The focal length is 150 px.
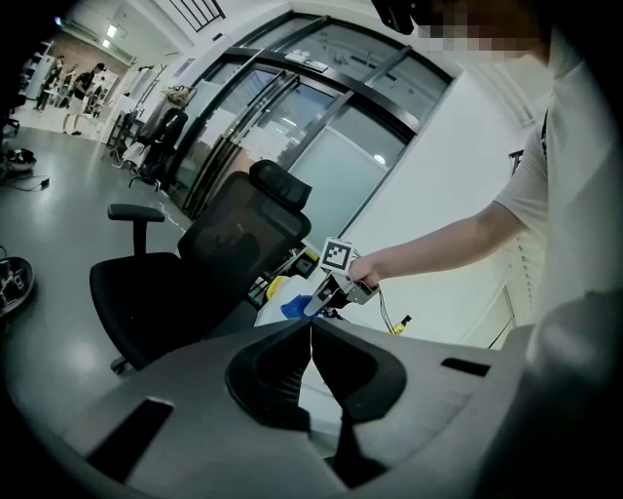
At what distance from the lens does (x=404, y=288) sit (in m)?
1.264

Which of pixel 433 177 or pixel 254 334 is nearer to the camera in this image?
pixel 254 334

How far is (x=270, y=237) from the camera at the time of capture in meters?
0.663

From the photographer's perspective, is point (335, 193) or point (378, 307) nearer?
point (378, 307)

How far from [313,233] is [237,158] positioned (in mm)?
1321

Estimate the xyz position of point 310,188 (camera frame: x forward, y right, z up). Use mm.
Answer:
(704, 1, 297)

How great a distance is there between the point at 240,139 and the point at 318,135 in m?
0.947

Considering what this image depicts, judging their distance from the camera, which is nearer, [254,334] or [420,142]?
[254,334]

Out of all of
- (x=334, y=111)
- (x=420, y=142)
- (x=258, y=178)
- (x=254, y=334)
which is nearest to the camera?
(x=254, y=334)

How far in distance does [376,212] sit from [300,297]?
3.693 ft

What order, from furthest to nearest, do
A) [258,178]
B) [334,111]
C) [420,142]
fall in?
[334,111]
[420,142]
[258,178]

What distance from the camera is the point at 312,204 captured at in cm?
157.1

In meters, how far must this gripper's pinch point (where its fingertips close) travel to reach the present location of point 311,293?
0.592

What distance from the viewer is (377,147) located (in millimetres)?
1423

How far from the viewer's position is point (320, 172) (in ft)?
4.955

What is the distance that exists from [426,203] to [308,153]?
52.69 inches

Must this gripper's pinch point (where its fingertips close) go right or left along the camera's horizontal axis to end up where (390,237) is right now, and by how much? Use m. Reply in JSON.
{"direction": "right", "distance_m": 0.718}

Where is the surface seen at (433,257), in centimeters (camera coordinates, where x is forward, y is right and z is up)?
(25.9, 26.5, -2.1)

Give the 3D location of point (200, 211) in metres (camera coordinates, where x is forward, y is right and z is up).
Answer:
(1.675, -1.471, 0.482)

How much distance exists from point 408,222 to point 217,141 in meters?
2.383

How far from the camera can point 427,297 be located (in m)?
1.254

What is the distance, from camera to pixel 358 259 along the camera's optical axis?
32.9cm

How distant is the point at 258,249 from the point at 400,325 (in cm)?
80.6

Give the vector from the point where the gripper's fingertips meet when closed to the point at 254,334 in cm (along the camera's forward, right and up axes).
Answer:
(-3.5, -4.0, 0.3)

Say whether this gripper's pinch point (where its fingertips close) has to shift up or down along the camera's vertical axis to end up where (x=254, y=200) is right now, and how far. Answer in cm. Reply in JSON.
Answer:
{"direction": "up", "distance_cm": 28.9}

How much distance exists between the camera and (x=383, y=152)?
1.423m

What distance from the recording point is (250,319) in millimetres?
412
